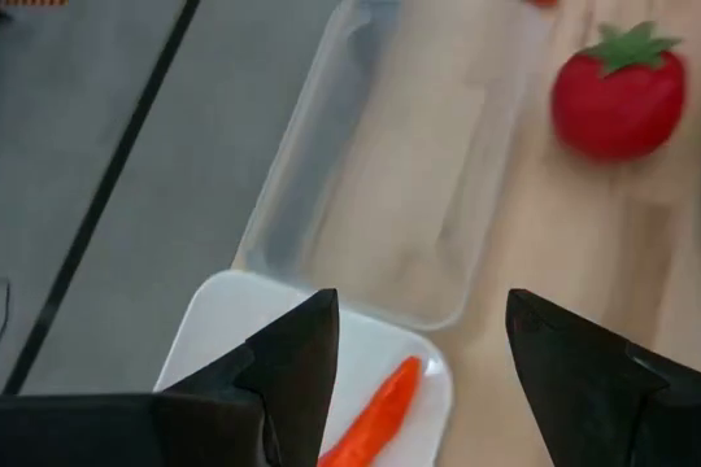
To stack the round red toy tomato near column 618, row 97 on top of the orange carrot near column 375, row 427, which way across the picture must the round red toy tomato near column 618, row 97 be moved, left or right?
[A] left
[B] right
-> [A]
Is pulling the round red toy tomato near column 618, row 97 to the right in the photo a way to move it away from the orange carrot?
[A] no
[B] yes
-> [B]
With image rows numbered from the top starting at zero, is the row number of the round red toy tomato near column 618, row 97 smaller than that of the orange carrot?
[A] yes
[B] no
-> [A]
